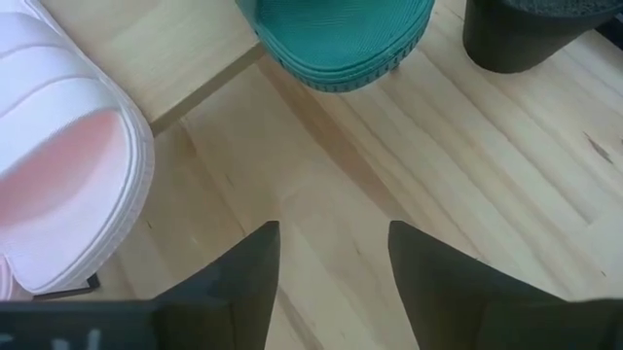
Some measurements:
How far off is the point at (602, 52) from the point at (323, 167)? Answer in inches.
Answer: 11.2 inches
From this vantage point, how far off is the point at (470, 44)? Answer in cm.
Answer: 30.1 centimeters
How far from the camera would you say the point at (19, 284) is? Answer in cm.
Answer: 16.8 centimeters
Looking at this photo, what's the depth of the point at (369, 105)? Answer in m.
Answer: 0.327 meters
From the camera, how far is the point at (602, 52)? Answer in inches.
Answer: 11.6 inches
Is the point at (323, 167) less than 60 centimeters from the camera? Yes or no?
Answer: yes
